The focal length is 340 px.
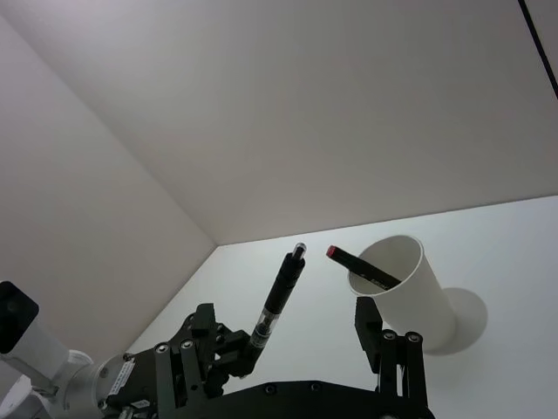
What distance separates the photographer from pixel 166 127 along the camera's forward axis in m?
0.799

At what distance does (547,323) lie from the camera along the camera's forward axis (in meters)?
0.336

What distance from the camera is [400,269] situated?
39.7 cm

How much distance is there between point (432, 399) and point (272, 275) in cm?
43.5

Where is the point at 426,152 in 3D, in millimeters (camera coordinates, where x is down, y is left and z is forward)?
(-83, -217, 495)

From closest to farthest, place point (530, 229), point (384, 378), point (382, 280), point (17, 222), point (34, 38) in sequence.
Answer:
point (384, 378), point (382, 280), point (530, 229), point (17, 222), point (34, 38)

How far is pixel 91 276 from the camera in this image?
863 mm

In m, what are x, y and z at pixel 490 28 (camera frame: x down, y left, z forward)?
(-0.190, -0.224, 0.356)

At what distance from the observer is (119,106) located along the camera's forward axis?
85.1cm

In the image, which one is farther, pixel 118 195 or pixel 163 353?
pixel 118 195

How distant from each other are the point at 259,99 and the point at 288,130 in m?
0.073

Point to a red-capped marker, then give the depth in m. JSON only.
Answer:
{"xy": [365, 268], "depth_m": 0.383}

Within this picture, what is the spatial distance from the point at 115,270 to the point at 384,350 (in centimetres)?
89.5

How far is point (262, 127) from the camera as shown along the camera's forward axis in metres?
0.638

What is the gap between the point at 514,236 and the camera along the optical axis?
431 mm

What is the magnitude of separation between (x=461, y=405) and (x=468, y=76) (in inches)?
13.98

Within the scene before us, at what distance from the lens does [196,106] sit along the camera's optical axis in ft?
2.278

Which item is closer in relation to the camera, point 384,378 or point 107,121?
point 384,378
